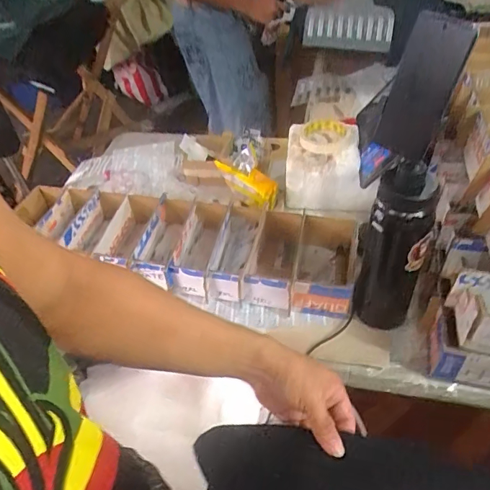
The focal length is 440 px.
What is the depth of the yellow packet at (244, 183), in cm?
86.6
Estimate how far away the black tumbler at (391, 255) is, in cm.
61.2
